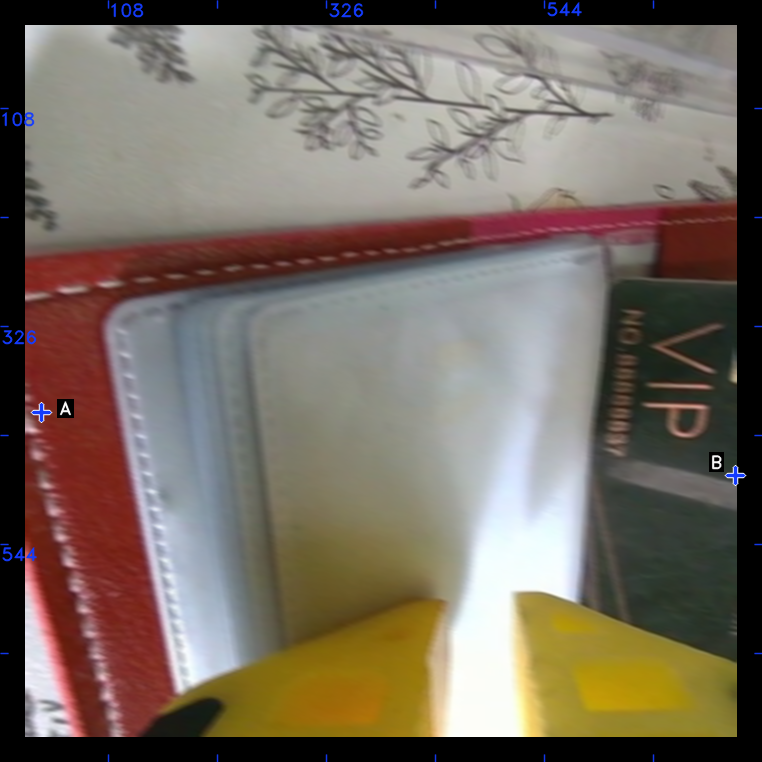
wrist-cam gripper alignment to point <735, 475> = Right 4.5 cm, up 1.2 cm.
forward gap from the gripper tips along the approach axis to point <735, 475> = 2.2 cm.
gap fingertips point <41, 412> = 6.4 cm.
